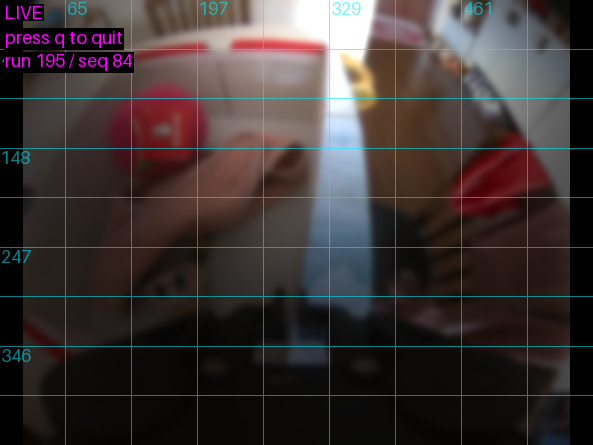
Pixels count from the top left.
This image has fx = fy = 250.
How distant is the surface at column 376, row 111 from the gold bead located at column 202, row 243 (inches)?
Approx. 54.4 inches
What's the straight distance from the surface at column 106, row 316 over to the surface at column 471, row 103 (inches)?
Approx. 88.1 inches
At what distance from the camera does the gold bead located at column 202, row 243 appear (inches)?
Approx. 8.2 inches
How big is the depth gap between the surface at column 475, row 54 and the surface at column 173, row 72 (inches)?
Approx. 56.2 inches
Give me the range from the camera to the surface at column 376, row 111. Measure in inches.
Approx. 50.0 inches
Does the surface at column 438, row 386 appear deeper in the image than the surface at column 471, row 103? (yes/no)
No
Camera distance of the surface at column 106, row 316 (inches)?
Approx. 6.7 inches
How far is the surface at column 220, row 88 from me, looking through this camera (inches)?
Approx. 9.2 inches
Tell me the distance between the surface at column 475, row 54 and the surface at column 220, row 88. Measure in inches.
Approx. 117.2 inches
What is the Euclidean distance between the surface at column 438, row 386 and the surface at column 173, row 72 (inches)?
Approx. 12.5 inches
